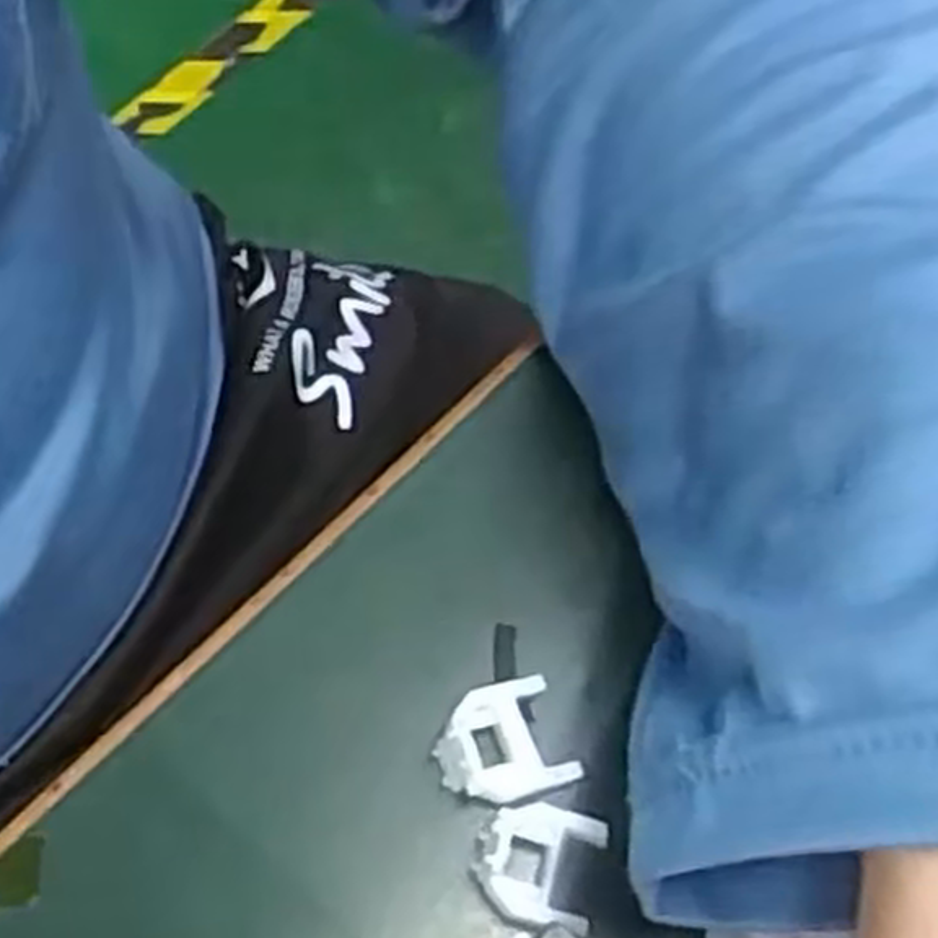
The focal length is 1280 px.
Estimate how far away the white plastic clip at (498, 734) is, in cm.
23.7
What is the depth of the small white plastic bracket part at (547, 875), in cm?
23.0
